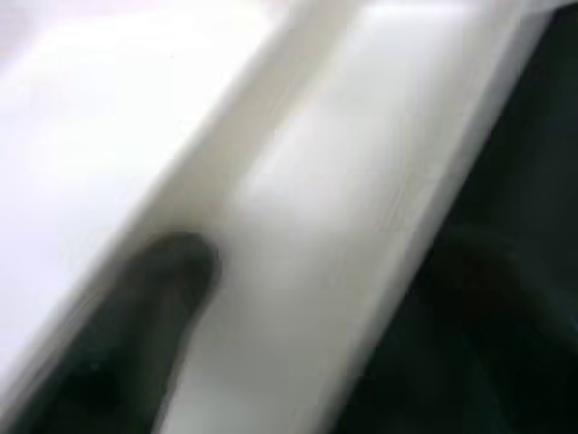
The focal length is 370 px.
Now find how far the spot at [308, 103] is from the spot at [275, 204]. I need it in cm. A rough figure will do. 4 centimeters
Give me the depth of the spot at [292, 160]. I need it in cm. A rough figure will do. 13 centimeters
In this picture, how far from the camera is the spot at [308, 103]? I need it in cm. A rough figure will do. 14 centimeters
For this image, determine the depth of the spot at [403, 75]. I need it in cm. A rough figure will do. 14 centimeters
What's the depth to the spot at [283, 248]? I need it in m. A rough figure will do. 0.11 meters
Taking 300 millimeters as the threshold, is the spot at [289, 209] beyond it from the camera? no
